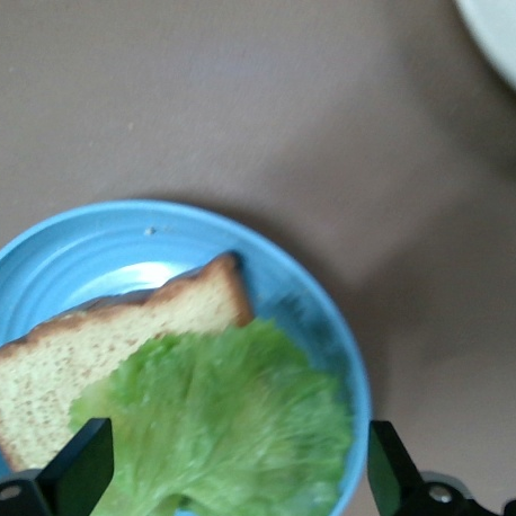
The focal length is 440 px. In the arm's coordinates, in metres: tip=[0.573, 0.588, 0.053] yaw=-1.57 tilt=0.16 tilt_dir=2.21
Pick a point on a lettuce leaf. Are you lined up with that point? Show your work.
Lettuce leaf: pixel (216, 438)
Spot straight below the gripper: (252, 408)
Gap right in the image ≈ -0.014 m
Gap up in the image ≈ -0.010 m
Image right, in the arm's axes = (cos(yaw), sin(yaw)) = (cos(-1.57), sin(-1.57)) = (0.001, -1.000)
Image up, in the arm's axes = (-sin(yaw), cos(yaw)) = (1.000, 0.001)
Move = gap right × image right + gap up × image up = -0.014 × (0.001, -1.000) + (-0.010) × (1.000, 0.001) = (-0.010, 0.014) m
New position = tip + move = (0.573, 0.588) + (-0.010, 0.014) = (0.563, 0.602) m
Length of the move = √((-0.010)² + 0.014²) = 0.017 m
Lined up (within 0.02 m)? 0.017 < 0.02, so yes
